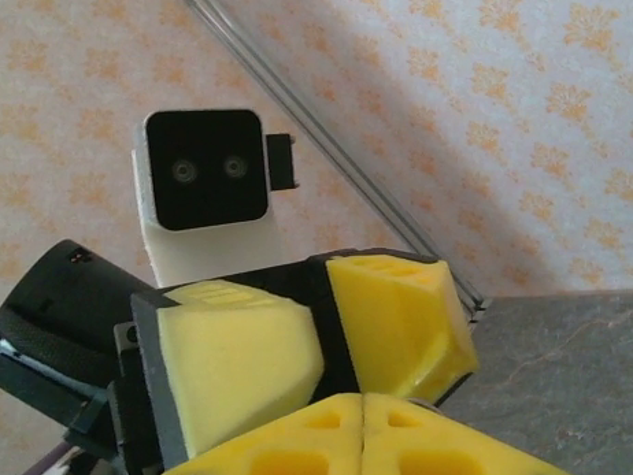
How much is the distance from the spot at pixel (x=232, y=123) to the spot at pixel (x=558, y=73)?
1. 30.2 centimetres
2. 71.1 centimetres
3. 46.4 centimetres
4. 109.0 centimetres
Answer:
3
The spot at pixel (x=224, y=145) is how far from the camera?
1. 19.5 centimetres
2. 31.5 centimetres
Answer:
1
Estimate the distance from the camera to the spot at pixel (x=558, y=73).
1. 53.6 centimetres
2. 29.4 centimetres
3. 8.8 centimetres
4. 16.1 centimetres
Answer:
1
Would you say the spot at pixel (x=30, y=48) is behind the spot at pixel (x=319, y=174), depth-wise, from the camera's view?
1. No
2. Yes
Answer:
1
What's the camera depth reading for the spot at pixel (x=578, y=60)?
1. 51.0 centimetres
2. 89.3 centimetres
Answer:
1
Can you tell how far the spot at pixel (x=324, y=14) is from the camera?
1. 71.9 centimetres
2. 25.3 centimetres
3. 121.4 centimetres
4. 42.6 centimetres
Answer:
1
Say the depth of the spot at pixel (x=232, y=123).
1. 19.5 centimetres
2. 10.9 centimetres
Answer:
1
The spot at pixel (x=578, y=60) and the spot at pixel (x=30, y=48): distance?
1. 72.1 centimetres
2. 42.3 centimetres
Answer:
1
